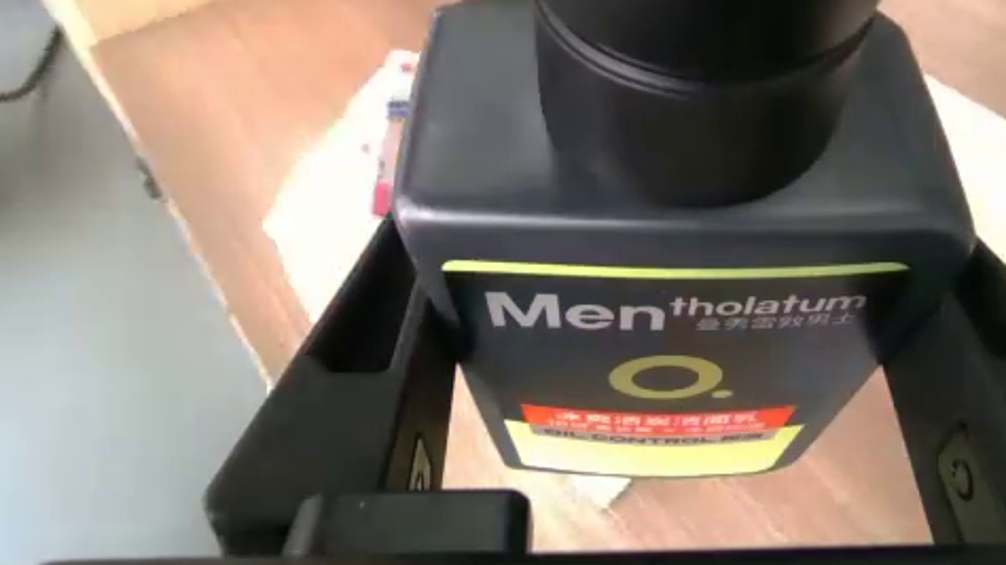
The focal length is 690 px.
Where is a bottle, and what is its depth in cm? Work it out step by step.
Location: (685, 212)
Endpoints: (400, 155), (937, 117)
Size in pixels = sqrt((937 - 400)^2 + (155 - 117)^2) = 538 px
Real size ≈ 6.5 cm
Distance = focal length * real size / size in pixels = 690 * 6.5 / 538 = 8.3 cm
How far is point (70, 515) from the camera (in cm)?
108.6
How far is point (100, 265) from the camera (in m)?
1.412
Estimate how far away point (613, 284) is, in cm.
8.4
